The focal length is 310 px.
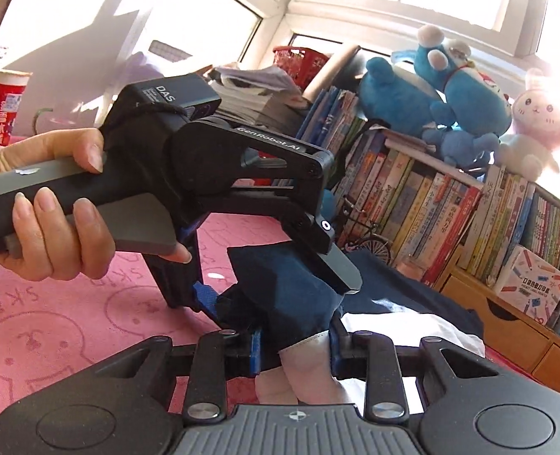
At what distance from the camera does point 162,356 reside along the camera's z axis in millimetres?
76

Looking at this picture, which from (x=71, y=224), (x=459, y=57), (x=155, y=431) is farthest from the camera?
(x=459, y=57)

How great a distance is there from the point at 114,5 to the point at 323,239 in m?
0.699

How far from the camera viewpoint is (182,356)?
84mm

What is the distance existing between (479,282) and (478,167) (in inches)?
8.65

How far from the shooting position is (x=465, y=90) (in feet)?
1.497

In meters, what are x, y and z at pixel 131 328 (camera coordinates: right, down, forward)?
(-0.109, 0.071, 0.200)

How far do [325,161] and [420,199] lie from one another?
462mm

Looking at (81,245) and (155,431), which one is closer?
(155,431)

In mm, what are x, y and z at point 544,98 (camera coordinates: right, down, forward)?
(527, -274, 423)

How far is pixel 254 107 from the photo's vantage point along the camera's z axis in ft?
1.881

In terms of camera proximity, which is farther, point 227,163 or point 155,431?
point 227,163

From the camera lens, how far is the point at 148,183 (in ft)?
0.549

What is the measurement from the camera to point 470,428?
4.3 centimetres

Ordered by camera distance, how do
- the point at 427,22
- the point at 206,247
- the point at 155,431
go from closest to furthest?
1. the point at 155,431
2. the point at 206,247
3. the point at 427,22

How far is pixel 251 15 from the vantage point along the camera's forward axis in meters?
0.808

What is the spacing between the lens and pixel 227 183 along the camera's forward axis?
158mm

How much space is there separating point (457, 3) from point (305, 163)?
839 mm

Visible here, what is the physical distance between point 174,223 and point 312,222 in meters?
0.079

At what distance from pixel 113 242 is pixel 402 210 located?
20.82 inches

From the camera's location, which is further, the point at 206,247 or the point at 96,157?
the point at 206,247

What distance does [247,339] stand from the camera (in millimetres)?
98

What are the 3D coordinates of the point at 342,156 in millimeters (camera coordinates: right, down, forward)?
(114, -131, 561)
